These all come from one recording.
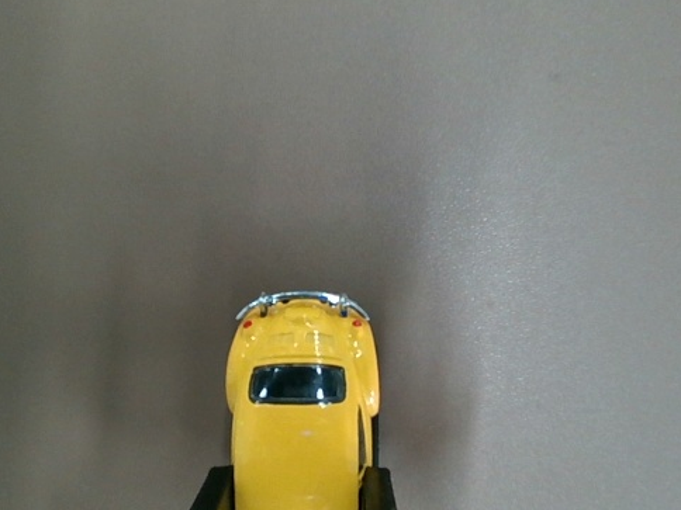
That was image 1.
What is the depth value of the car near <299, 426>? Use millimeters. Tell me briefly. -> The car near <299, 426> sits about 142 millimeters away.
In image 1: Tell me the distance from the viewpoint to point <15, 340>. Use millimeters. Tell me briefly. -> Somewhere near 178 millimeters.
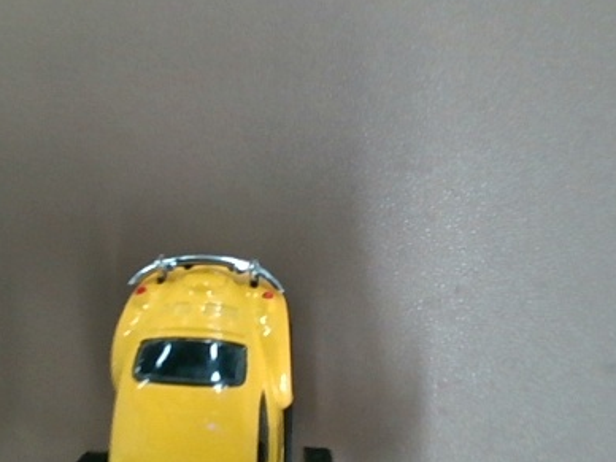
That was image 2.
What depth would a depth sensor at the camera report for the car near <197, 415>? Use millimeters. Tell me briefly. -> Approximately 123 millimeters.
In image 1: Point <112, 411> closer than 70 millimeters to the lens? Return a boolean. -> False
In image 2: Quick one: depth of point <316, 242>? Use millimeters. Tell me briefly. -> 159 millimeters.
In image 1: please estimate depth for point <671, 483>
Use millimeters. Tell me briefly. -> I'd estimate 166 millimeters.
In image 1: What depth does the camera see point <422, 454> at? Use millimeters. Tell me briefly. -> The camera is 171 millimeters from point <422, 454>.
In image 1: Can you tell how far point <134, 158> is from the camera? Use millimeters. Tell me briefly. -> Looks like 177 millimeters.
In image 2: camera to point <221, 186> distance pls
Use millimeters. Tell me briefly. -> 159 millimeters, roughly.
